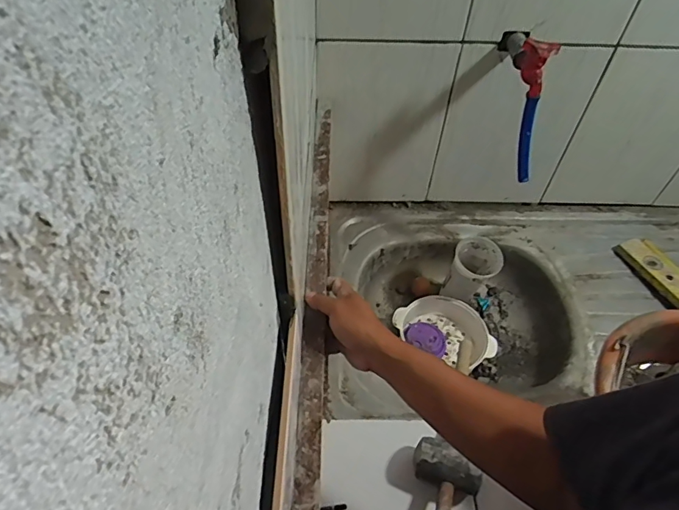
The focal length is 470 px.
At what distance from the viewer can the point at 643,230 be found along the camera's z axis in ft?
3.385

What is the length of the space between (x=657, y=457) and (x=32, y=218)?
320 mm

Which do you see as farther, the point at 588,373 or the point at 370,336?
the point at 588,373

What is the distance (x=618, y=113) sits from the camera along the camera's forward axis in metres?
0.955

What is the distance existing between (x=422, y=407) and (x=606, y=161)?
87.5 centimetres

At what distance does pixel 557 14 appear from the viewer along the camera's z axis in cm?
76.5

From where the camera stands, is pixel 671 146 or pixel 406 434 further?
pixel 671 146

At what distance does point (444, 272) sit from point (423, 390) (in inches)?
23.69

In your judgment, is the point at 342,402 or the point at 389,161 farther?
the point at 389,161

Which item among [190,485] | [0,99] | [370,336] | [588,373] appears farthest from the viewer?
[588,373]

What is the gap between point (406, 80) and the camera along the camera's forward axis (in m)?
0.805

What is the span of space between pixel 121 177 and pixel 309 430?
1.345ft

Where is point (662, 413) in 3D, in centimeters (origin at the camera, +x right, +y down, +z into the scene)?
(19.8, 9.7, 28.8)

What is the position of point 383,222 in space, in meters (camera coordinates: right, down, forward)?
(0.094, -0.070, 1.013)

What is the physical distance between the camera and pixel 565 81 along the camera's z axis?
87.5 centimetres

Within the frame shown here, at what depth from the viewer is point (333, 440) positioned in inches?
27.25

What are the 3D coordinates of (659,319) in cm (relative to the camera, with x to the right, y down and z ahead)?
(42.6, 8.6, 62.5)

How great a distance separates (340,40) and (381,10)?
77 millimetres

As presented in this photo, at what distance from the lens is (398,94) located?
830mm

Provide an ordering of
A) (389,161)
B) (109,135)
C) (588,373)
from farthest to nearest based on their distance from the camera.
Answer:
(389,161) → (588,373) → (109,135)

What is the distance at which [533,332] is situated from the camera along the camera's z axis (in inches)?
37.61

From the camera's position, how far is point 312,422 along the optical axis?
1.547 feet

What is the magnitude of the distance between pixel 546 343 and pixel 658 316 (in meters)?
0.312
